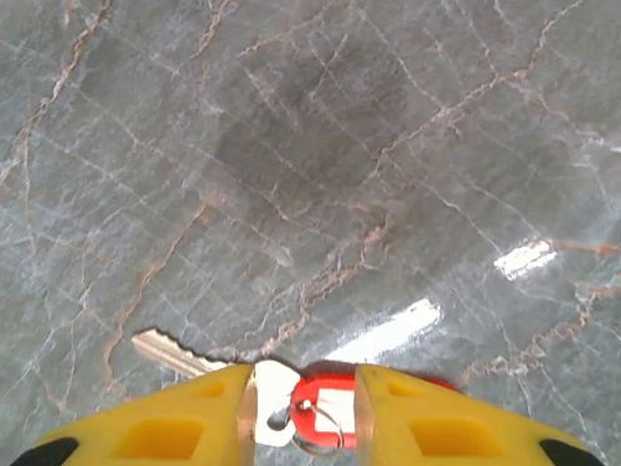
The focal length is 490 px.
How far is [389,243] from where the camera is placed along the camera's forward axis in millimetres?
126

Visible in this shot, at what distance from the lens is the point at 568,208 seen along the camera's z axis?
0.121m

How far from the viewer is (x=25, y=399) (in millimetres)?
146

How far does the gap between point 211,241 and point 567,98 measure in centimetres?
9.5

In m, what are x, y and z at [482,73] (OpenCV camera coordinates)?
(0.041, -0.038, 0.113)

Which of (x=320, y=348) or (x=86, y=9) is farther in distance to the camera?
(x=320, y=348)

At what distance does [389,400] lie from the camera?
0.248 ft

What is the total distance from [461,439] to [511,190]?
6.8 cm

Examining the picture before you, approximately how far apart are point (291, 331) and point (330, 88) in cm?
6.5

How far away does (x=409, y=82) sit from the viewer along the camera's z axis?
11.5 centimetres

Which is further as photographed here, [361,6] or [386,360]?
[386,360]

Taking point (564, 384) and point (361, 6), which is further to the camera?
point (564, 384)

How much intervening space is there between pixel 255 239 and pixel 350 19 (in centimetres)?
6.0

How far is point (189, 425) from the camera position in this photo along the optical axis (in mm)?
71

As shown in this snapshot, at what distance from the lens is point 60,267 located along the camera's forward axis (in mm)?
134

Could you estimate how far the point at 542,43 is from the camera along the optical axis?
0.111 metres

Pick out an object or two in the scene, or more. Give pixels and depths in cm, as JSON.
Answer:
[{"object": "key", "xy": [170, 350], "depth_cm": 13.9}]

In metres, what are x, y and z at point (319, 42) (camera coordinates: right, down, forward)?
(0.002, -0.046, 0.114)
